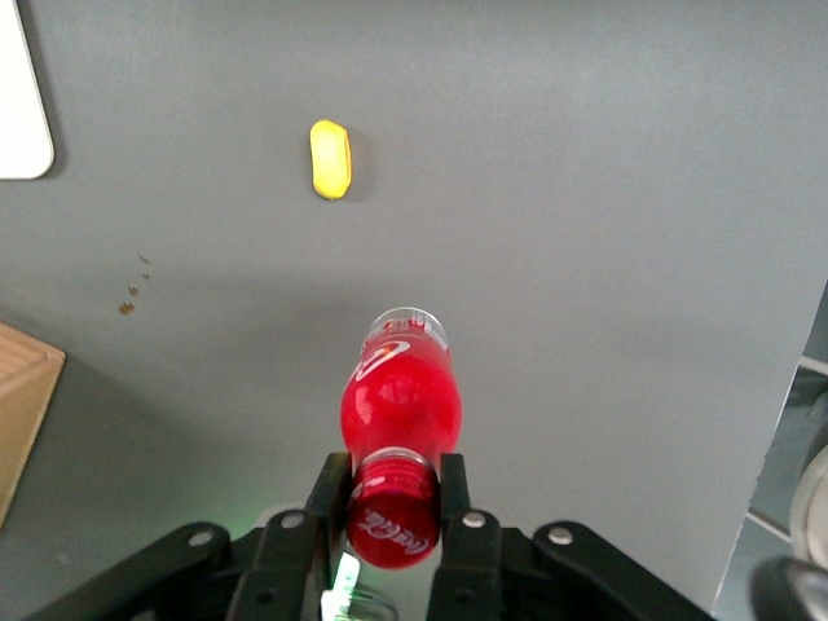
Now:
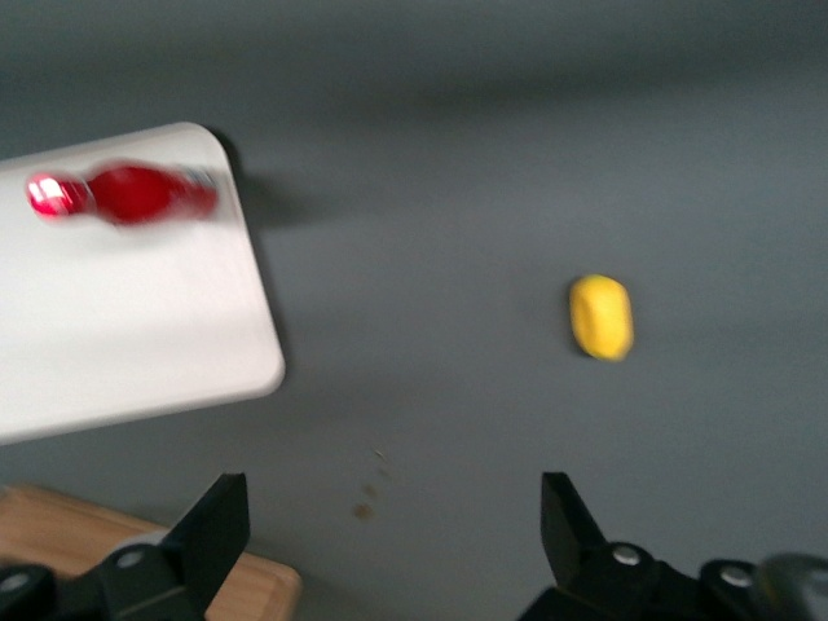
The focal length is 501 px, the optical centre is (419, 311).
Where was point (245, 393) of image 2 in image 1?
[19, 179]
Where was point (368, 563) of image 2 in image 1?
[129, 356]
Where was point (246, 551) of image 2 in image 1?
[15, 328]
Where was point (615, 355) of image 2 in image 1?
[334, 192]
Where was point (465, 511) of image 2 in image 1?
[214, 322]
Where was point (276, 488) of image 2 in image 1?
[48, 274]
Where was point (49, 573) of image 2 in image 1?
on the gripper
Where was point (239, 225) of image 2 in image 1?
[11, 11]
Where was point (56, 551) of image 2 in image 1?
out of view
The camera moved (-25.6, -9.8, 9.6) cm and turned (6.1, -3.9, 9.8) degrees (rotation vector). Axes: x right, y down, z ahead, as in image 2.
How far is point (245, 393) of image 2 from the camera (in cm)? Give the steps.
Same point in image 1: (19, 179)
Lens distortion: small
With the camera's turn undone = (19, 179) rotated by (-6.1, 3.9, -9.8) degrees = (66, 302)
Parallax in x = 66 - 245 = -179 px
Pixels from centre = 66 - 419 = -353 px
Depth = (focal length × move right - pixels from centre × move ahead) / parallax = (501 × (-25.6) - (-353) × 9.6) / (-179) = (-12825.6 - (-3388.8)) / (-179) = -9436.8 / (-179) = 52.7 cm
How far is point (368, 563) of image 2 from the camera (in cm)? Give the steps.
Same point in image 1: (129, 356)
Lens distortion: small
With the camera's turn undone = (129, 356) rotated by (-6.1, 3.9, -9.8) degrees = (184, 453)
Parallax in x = 184 - 368 = -184 px
Pixels from centre = 184 - 419 = -235 px
Depth = (focal length × move right - pixels from centre × move ahead) / parallax = (501 × (-25.6) - (-235) × 9.6) / (-184) = (-12825.6 - (-2256)) / (-184) = -10569.6 / (-184) = 57.4 cm
